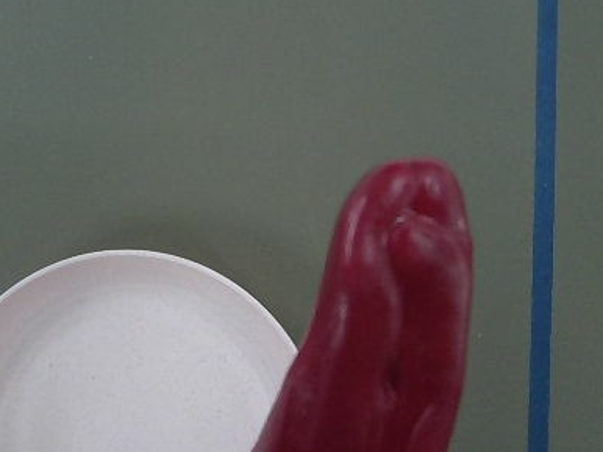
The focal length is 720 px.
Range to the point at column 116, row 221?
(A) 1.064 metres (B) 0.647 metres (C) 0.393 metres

(C) 0.393 metres

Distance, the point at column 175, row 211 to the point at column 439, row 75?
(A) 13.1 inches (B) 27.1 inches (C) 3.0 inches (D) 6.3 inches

(D) 6.3 inches

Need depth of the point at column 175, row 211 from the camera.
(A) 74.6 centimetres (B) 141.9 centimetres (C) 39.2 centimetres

(C) 39.2 centimetres

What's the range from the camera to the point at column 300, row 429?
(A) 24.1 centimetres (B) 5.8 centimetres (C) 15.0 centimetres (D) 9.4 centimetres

(C) 15.0 centimetres

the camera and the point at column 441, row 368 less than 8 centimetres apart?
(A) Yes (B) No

(B) No

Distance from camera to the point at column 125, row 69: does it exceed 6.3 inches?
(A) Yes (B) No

(A) Yes

